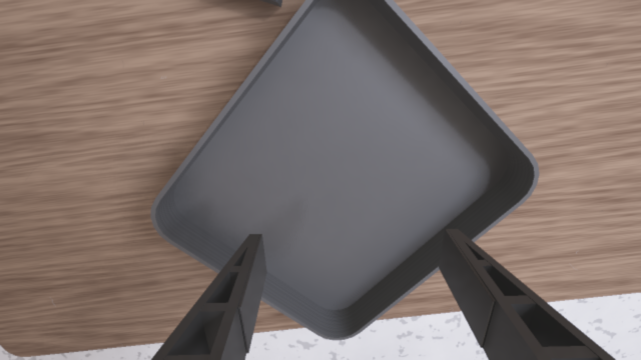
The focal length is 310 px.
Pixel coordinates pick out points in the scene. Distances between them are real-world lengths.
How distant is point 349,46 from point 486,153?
0.407 feet

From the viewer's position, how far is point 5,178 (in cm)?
22.8

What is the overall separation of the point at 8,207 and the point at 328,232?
0.805ft

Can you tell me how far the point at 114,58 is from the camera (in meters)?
0.198

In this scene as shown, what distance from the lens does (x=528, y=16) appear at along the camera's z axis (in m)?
0.193

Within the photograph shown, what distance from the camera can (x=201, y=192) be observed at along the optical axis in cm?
23.2

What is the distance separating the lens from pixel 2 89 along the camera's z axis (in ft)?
0.669

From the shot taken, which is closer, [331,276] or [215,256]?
[215,256]

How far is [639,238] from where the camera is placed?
26.0 cm

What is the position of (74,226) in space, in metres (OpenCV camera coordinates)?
(-0.194, 0.037, 0.245)

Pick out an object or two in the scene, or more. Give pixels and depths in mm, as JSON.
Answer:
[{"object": "tray", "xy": [346, 167], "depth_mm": 227}]

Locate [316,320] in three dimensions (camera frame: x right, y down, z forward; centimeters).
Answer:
(-0.3, 11.8, 26.0)

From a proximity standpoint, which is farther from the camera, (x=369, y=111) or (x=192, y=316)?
(x=369, y=111)

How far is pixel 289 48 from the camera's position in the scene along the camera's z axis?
0.195 metres

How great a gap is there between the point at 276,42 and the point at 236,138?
7.6 cm

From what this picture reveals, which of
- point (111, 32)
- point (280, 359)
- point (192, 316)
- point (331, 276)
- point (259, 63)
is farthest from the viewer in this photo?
point (280, 359)

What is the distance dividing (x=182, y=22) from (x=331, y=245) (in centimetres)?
18.7

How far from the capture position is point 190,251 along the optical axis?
0.219m
